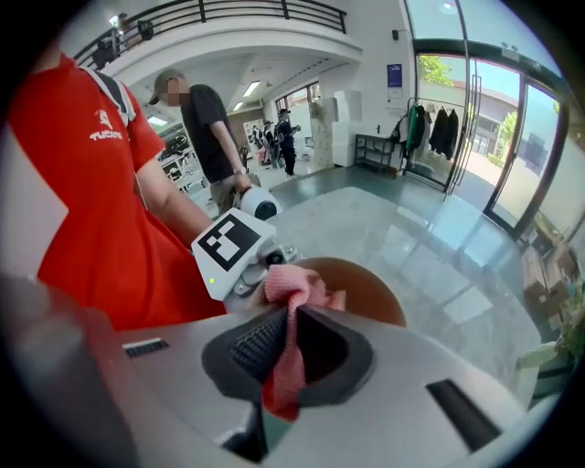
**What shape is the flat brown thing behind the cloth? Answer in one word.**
Round

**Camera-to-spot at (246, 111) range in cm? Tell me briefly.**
I'd estimate 437 centimetres.

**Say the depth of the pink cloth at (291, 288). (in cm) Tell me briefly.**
Approximately 8 centimetres.

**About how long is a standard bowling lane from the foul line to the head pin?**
It is about 18.3 metres, or 60 feet, from the foul line to the head pin.

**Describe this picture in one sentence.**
A gripper holds a piece of pink cloth over a table in a bright, open hall, with people nearby and glass doors to the right.

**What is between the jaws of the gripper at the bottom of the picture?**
A pink cloth is between the jaws of the gripper.

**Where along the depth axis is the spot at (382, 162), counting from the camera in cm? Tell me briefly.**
Roughly 239 centimetres from the viewpoint.

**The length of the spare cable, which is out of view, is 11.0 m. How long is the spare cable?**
The spare cable is 11.0 m long.

